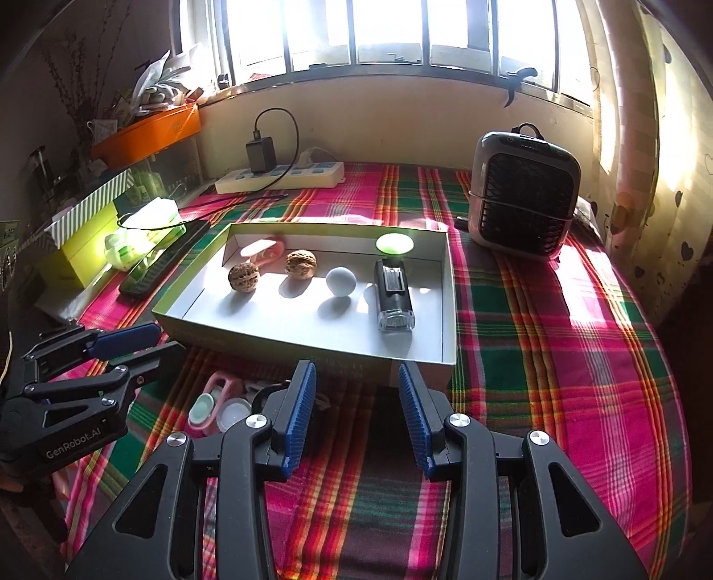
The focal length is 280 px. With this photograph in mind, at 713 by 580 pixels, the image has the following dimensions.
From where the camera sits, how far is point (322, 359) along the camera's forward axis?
0.167 m

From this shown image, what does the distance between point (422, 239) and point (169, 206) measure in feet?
1.290

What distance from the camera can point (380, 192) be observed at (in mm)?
411

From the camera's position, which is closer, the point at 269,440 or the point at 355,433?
the point at 269,440

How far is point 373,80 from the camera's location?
40.1 cm

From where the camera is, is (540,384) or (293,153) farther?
(293,153)

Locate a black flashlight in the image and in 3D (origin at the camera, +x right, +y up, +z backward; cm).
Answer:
[392,290], at (2.9, 0.6, -20.7)

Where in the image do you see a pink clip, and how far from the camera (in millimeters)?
(263, 250), 265 millimeters

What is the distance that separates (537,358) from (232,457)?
215 millimetres

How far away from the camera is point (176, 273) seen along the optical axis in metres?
0.292

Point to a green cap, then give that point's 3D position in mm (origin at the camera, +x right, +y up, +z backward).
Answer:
(395, 244), at (36, 48, -239)

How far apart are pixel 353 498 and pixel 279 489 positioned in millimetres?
44

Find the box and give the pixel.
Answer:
(448, 312)

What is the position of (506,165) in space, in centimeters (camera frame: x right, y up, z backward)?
(14.4, 12.7, -20.9)

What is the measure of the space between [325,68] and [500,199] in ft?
1.435

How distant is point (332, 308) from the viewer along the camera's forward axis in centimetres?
23.1

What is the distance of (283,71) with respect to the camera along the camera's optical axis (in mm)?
428

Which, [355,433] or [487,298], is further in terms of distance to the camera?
[487,298]

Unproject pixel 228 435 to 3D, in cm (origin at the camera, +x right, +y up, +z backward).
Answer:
(-3.8, -4.1, -6.9)

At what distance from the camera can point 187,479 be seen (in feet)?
0.173

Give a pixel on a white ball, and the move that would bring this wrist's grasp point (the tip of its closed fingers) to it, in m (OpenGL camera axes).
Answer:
[340,280], offset (-0.012, 0.052, -0.097)

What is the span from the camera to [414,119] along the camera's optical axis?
1.453ft
